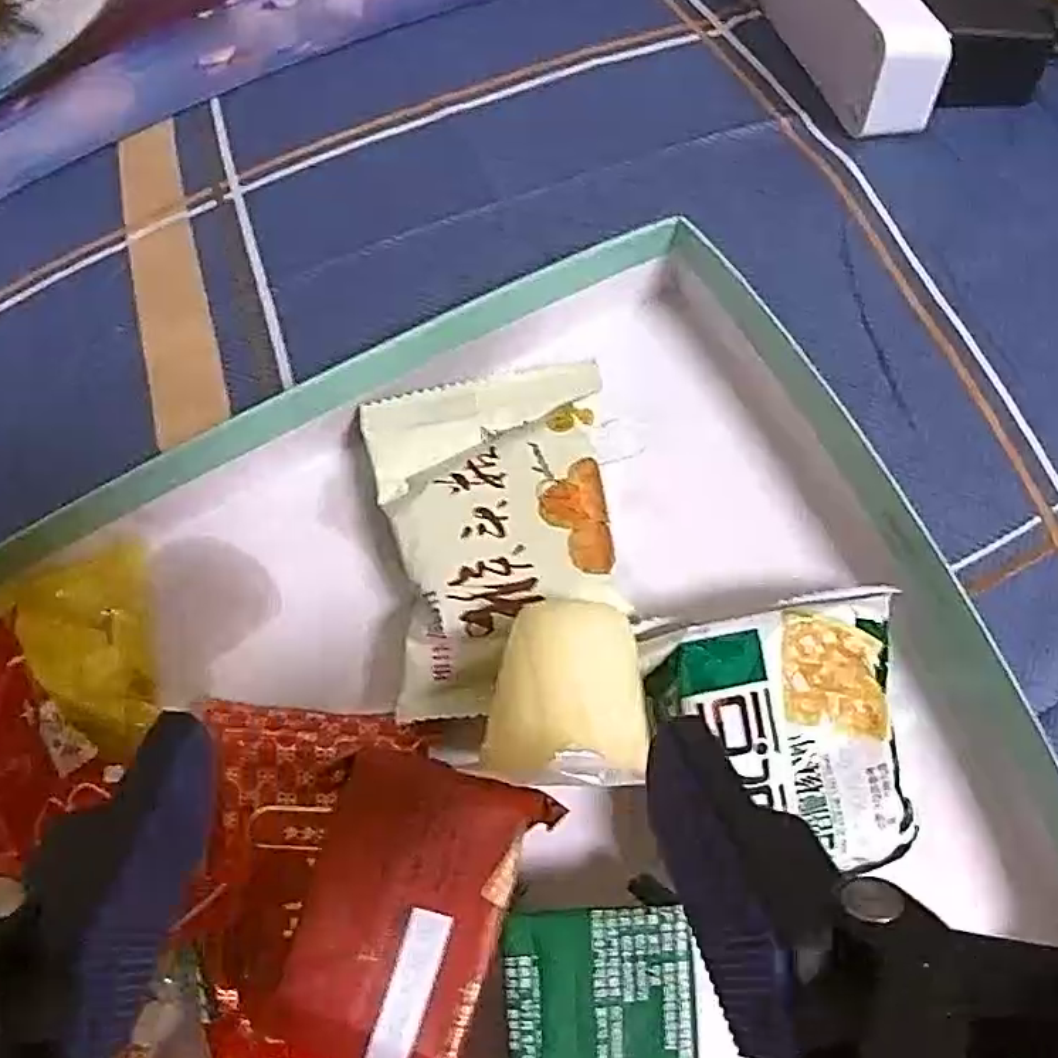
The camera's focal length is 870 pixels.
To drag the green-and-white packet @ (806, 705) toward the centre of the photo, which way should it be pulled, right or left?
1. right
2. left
2
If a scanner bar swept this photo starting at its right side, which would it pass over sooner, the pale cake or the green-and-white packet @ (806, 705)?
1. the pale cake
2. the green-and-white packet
2
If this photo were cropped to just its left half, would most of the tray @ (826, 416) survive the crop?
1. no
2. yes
1
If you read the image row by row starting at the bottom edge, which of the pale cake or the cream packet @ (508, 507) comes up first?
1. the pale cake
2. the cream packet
1
